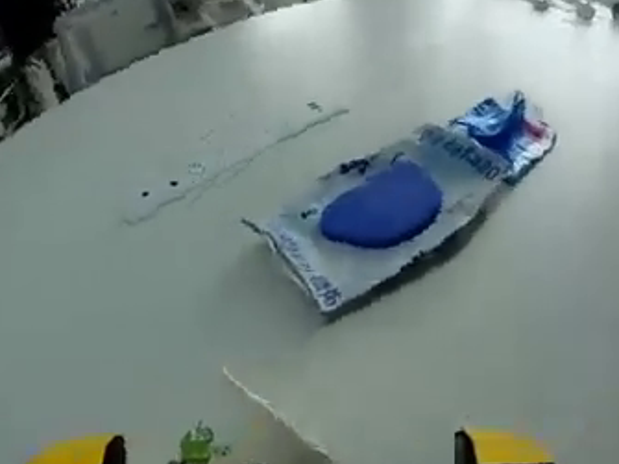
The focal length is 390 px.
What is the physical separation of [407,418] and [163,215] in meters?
0.29

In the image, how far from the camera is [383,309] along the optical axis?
259mm

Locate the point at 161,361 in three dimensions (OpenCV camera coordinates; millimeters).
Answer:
(-105, 90, 251)

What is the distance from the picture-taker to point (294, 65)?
59.5cm

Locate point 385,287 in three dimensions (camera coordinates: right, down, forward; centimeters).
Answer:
(5.4, 3.9, 27.2)

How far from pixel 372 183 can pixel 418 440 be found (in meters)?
0.21

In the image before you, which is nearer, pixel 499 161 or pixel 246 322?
pixel 246 322

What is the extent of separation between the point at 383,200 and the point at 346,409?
0.17 meters

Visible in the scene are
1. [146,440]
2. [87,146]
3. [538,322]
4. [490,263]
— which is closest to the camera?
[146,440]

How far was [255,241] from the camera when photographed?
0.32 m

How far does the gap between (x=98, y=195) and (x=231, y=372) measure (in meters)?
0.30

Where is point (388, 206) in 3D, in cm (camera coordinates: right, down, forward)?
(6.4, -2.1, 30.9)

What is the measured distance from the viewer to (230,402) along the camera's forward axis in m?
0.23

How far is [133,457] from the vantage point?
201 millimetres

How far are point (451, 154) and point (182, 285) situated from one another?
0.26 meters

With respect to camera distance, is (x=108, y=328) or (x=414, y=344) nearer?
(x=414, y=344)

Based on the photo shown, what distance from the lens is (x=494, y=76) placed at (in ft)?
1.67

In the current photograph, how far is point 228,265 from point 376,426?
0.17m

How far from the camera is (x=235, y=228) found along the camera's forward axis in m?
0.34

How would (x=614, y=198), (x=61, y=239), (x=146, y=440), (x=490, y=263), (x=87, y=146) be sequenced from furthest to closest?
(x=87, y=146)
(x=61, y=239)
(x=614, y=198)
(x=490, y=263)
(x=146, y=440)

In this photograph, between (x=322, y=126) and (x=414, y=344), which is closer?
(x=414, y=344)

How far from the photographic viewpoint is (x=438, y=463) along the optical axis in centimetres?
18.1

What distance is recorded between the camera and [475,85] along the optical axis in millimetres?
486
